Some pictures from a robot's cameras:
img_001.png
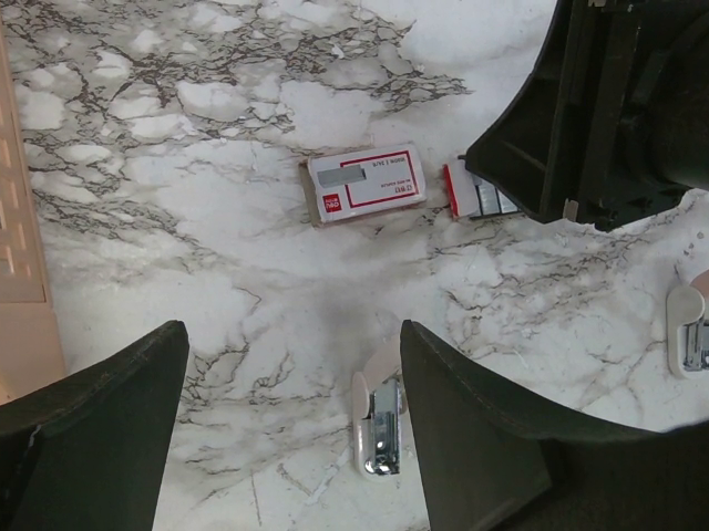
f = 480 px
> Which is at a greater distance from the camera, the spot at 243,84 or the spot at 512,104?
the spot at 243,84
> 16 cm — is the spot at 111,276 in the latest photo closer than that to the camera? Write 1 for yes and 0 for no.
0
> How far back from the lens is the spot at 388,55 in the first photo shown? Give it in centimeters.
30.6 cm
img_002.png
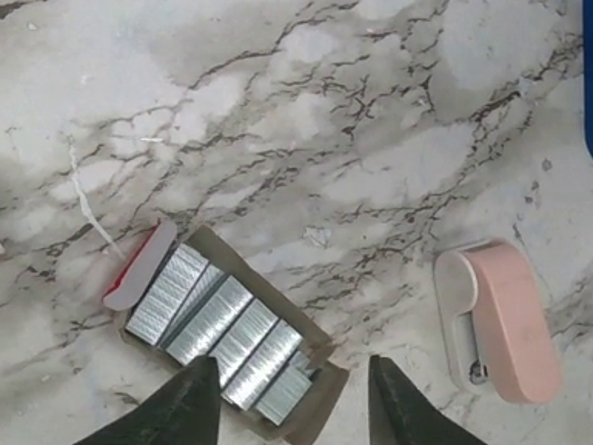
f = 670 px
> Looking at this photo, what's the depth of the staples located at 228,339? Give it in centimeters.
23.3 cm
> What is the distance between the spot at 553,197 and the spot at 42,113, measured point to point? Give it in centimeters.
21.9 cm
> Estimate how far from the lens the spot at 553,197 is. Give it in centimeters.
30.6 cm
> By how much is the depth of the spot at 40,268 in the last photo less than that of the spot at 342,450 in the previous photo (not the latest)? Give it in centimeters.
6.4 cm
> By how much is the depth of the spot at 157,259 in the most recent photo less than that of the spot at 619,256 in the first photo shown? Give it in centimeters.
13.7 cm
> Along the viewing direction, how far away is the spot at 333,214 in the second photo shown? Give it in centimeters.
25.9 cm
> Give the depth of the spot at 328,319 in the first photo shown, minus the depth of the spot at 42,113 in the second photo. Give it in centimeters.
6.4 cm
